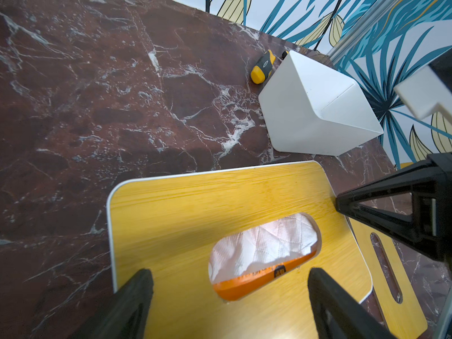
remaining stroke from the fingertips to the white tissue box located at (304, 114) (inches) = 9
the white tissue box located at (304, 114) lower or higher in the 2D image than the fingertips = higher
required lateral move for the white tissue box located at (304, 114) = right
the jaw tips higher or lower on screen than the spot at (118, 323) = higher
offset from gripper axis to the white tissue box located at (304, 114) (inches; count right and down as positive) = [4, -1]
